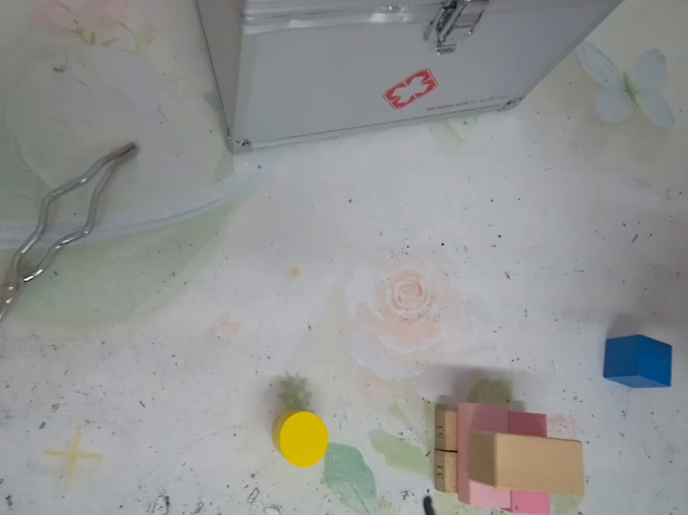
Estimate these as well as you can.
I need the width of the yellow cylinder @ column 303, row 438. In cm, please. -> 3.4
